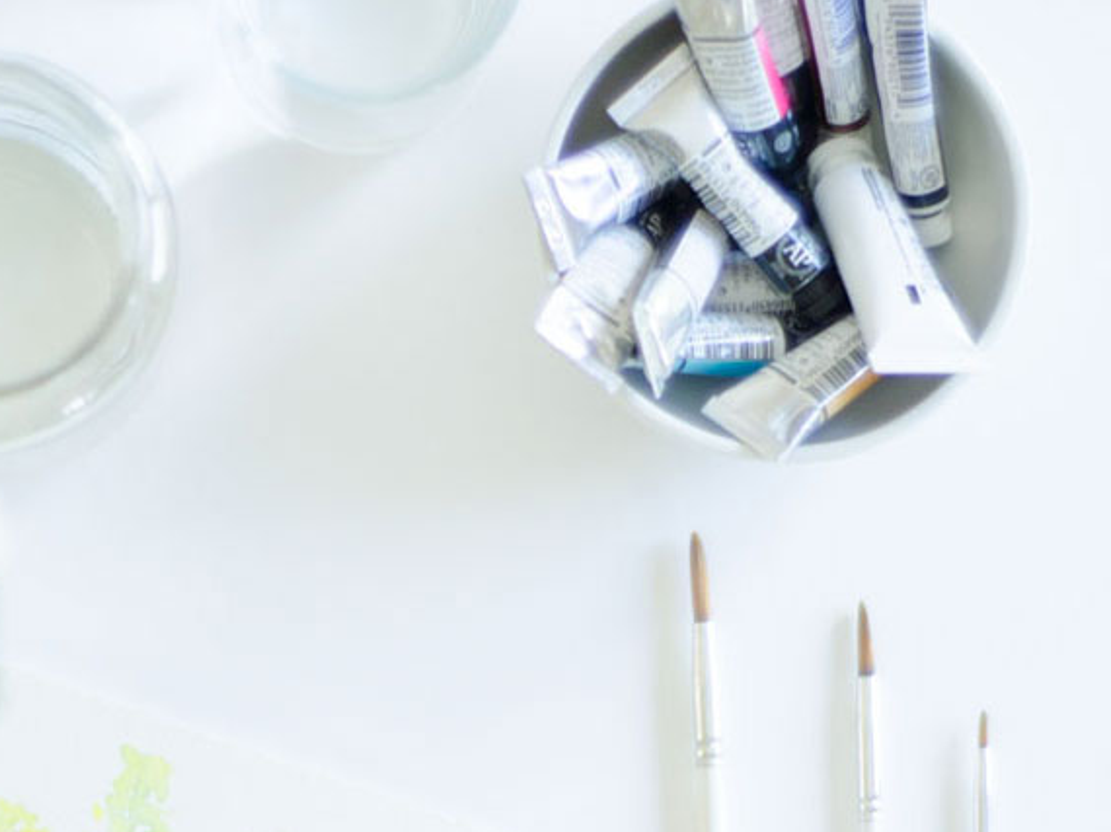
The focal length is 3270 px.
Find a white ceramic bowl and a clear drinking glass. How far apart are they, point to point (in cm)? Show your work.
White ceramic bowl: pixel (956, 260), depth ≈ 58.4 cm
Clear drinking glass: pixel (2, 256), depth ≈ 59.5 cm
Difference across the image ≈ 17.2 cm
Depth difference = 59.5 − 58.4 = 1.1 cm
Distance = √(difference across the image² + depth difference²) = √(17.2² + 1.1²) = 17.2 cm
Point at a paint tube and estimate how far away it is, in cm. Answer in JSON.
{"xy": [903, 63], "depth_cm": 56.6}
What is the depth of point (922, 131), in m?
0.570
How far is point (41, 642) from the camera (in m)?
0.607
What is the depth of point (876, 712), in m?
0.611
